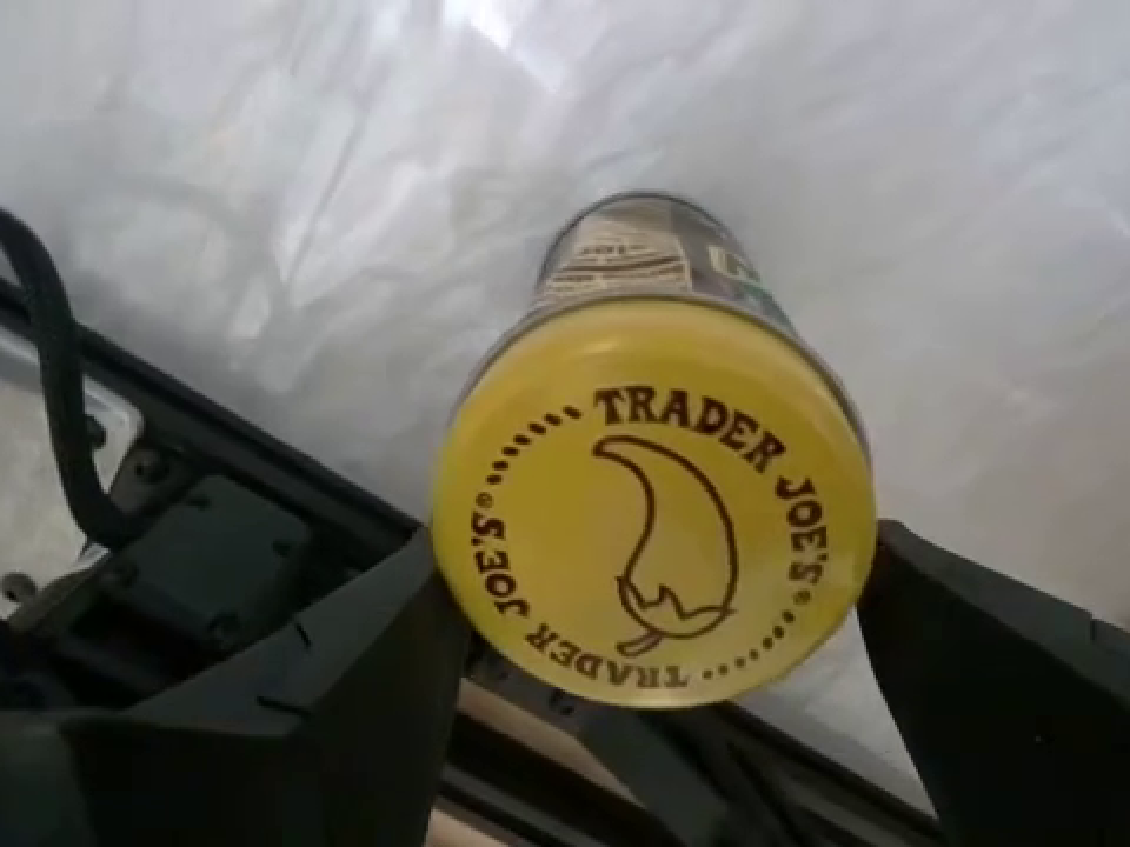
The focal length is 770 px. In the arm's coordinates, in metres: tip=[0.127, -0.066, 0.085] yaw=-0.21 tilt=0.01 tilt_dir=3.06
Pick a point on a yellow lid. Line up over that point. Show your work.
Yellow lid: pixel (655, 535)
Going straight down, the gripper lands at: (661, 563)
Gap right in the picture ≈ -0.004 m
Gap up in the picture ≈ 0.017 m
Picture right, in the arm's axes = (cos(yaw), sin(yaw)) = (cos(-0.21), sin(-0.21)) = (0.978, -0.208)
Picture up, in the arm's axes = (-sin(yaw), cos(yaw)) = (0.208, 0.978)
Move = gap right * picture right + gap up * picture up = -0.004 * (0.978, -0.208) + 0.017 * (0.208, 0.978) = (0.000, 0.017) m
Goal = tip + move = (0.127, -0.066) + (0.000, 0.017) = (0.127, -0.049) m
Length of the move = sqrt(0.000^2 + 0.017^2) = 0.017 m
Lined up to begin with (within 0.02 m)? 0.017 < 0.02, so yes
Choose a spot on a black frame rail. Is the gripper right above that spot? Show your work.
Black frame rail: pixel (260, 448)
Going straight down, the gripper lands at: (661, 563)
Gap right in the picture ≈ -0.096 m
Gap up in the picture ≈ -0.015 m (as if seen from straight overhead; perspective puts the point's pixel above the landing spot)
Picture right, in the arm's axes = (cos(yaw), sin(yaw)) = (cos(-0.21), sin(-0.21)) = (0.978, -0.208)
Picture up, in the arm's axes = (-sin(yaw), cos(yaw)) = (0.208, 0.978)
Move = gap right * picture right + gap up * picture up = -0.096 * (0.978, -0.208) + (-0.015) * (0.208, 0.978) = (-0.097, 0.005) m
Goal = tip + move = (0.127, -0.066) + (-0.097, 0.005) = (0.030, -0.061) m
Length of the move = sqrt((-0.097)^2 + 0.005^2) = 0.097 m
Lined up (within 0.02 m)? 0.097 >= 0.02, so no
